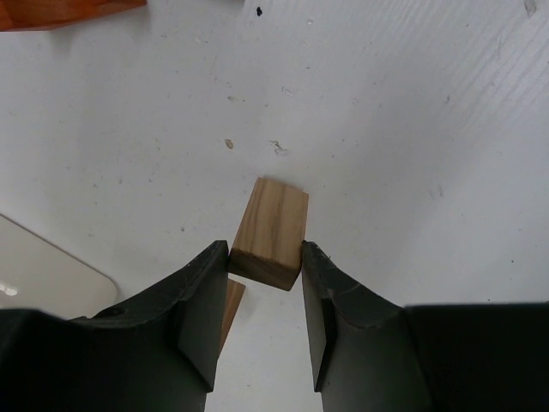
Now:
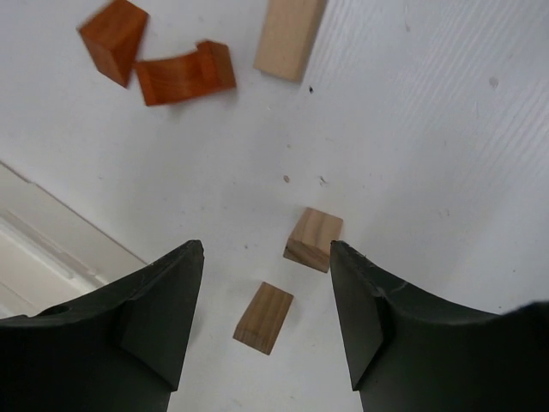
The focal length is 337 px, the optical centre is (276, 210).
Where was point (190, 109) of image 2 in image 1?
[81, 38]
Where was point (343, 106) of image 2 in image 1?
[307, 39]
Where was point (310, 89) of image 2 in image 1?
[259, 11]
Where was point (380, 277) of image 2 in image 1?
on the gripper
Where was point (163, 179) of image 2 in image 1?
[61, 142]
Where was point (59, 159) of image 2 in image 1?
out of view
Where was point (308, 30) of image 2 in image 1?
out of view
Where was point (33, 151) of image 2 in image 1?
out of view
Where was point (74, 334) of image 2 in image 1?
on the gripper
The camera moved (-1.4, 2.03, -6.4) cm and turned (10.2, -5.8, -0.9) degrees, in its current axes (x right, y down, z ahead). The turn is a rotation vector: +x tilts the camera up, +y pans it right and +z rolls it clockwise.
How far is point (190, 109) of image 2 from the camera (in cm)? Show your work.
Same point in image 1: (81, 38)
Lens distortion: small
With the camera's turn undone = (81, 38) rotated by (-10.2, 5.8, 0.9) degrees = (137, 112)
Shift in x = 137 − 190 = -53 px
Pixels from centre = 137 − 276 = -139 px
Depth = (focal length × move right − pixels from centre × move ahead) ÷ shift = (337 × (-1.4) − (-139) × (-6.4)) ÷ (-53) = (-471.8 − 889.6) ÷ (-53) = -1361.4 ÷ (-53) = 25.7 cm
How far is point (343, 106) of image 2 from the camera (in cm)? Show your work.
Same point in image 1: (307, 39)
Lens distortion: small
With the camera's turn undone = (307, 39) rotated by (-10.2, 5.8, 0.9) degrees = (341, 108)
Shift in x = 341 − 343 = -2 px, too small to triangulate
Estimated depth ≈ 22.5 cm
